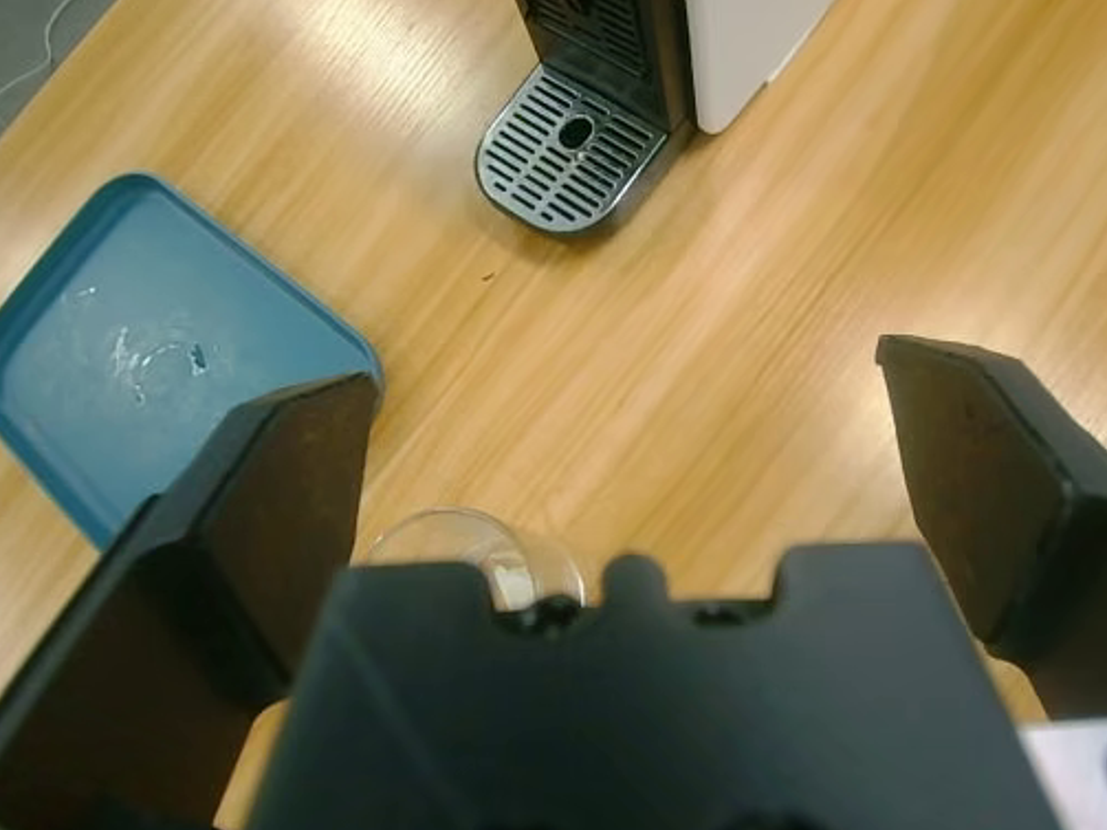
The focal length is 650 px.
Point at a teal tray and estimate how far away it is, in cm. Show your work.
Position in the image: (130, 368)
Endpoints: (31, 472), (266, 262)
Span in pixels = √((266 - 31)² + (472 - 262)²) = 315 px
True span ≈ 17.5 cm
Distance from the camera = focal length · true span / span in pixels = 650 · 17.5 / 315 = 36.1 cm
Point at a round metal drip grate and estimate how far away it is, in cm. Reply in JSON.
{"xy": [566, 148], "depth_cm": 32.5}
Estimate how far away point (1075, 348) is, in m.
0.290
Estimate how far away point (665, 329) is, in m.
0.323
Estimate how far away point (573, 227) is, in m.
0.315
